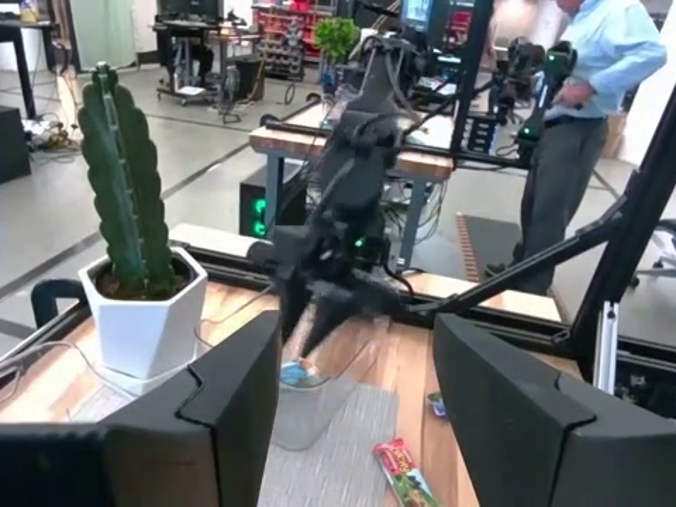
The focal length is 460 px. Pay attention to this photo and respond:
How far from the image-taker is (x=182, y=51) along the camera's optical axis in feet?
18.585

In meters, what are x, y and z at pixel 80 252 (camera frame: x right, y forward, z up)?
(-1.417, 2.455, 0.003)

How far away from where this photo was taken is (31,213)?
2803mm

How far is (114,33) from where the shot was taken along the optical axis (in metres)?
5.430

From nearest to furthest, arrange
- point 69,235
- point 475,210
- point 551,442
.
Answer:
point 551,442
point 69,235
point 475,210

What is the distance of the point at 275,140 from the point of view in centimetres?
179.5

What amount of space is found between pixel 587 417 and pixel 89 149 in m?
0.476

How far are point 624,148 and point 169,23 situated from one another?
5496 millimetres

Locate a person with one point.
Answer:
[589, 85]

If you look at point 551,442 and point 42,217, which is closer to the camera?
point 551,442

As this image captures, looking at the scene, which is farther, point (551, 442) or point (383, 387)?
point (383, 387)

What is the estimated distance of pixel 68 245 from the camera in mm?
2502

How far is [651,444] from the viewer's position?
49mm

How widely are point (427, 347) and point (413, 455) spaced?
0.686 feet

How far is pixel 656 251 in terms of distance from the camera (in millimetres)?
3332

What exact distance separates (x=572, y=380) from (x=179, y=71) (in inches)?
256.35

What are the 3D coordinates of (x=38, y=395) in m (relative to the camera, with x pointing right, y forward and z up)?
(-0.358, 0.528, -0.169)

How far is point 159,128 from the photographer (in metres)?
4.876
